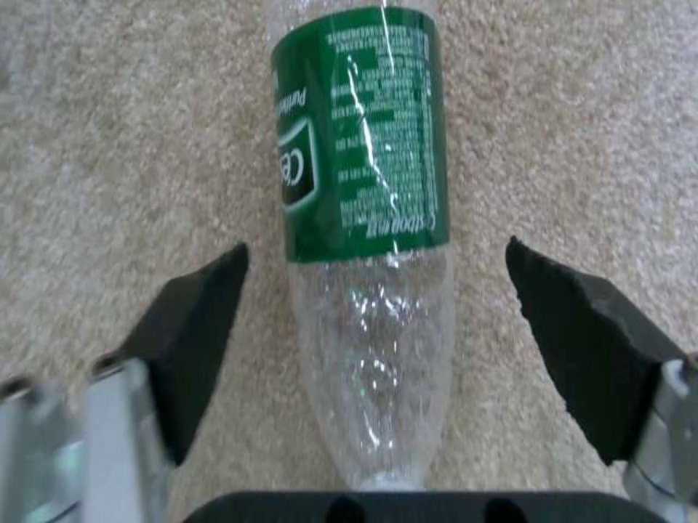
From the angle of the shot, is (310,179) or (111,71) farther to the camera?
(111,71)

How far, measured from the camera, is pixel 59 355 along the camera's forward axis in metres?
0.15

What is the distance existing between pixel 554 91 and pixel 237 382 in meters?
0.18

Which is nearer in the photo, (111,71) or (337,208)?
(337,208)

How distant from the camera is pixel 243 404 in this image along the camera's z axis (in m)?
0.16

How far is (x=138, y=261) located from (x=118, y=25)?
0.08 meters

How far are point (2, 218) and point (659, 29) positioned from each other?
315 millimetres

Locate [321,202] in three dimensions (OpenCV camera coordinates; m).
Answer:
(-0.009, -0.014, 0.107)

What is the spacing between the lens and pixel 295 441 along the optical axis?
6.17 inches

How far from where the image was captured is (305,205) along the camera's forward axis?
0.11m

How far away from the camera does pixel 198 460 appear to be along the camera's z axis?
0.507 ft

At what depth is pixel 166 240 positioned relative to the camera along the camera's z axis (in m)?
0.16

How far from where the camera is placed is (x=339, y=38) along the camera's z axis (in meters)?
0.10

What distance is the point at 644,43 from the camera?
0.17m

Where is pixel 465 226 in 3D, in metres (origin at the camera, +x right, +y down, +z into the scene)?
(0.054, -0.012, 0.165)

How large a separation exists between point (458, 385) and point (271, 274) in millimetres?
93

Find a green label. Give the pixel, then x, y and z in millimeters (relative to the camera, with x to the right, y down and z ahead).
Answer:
[360, 145], at (3, -25, 103)

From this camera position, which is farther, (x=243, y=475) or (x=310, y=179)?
(x=243, y=475)
